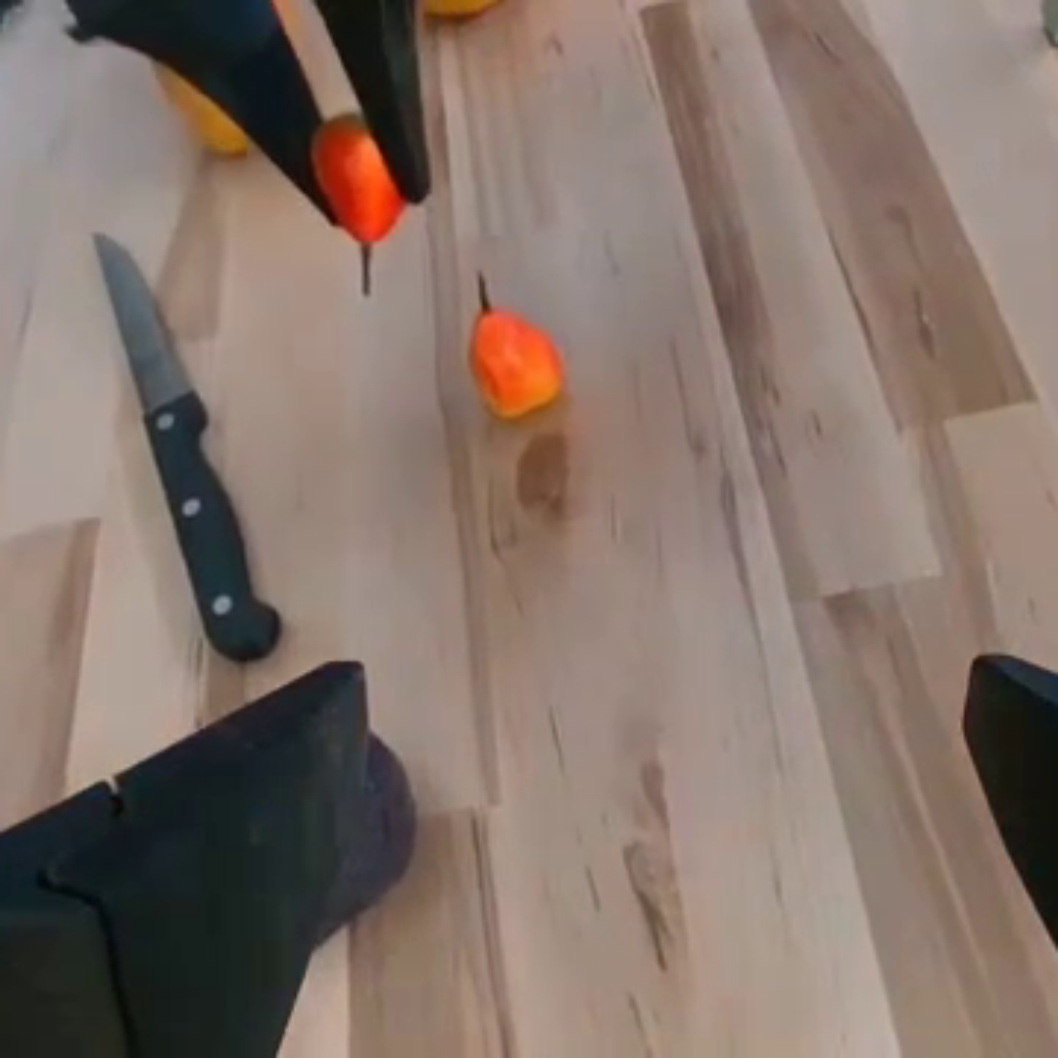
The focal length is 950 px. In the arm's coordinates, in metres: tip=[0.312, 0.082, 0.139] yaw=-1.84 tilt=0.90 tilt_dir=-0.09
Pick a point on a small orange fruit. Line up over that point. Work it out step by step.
Small orange fruit: pixel (512, 351)
Spot straight below the gripper: (770, 896)
Offset right in the image ~ -0.064 m
Offset up in the image ~ 0.158 m
Image right, in the arm's axes = (cos(yaw), sin(yaw)) = (cos(-1.84), sin(-1.84)) = (-0.266, -0.964)
Image up, in the arm's axes = (-sin(yaw), cos(yaw)) = (0.964, -0.266)
Move = offset right * image right + offset up * image up = -0.064 * (-0.266, -0.964) + 0.158 * (0.964, -0.266) = (0.169, 0.020) m
New position = tip + move = (0.312, 0.082) + (0.169, 0.020) = (0.481, 0.102) m
Length of the move = sqrt(0.169**2 + 0.020**2) = 0.170 m
Lined up before moving (within 0.02 m)? 0.170 >= 0.02, so no
